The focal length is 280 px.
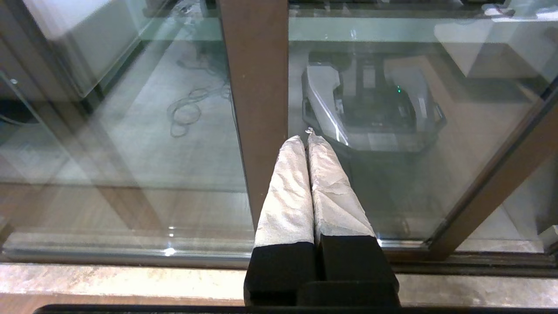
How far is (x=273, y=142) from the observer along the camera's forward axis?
32.4 cm

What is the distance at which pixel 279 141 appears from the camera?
32.1cm
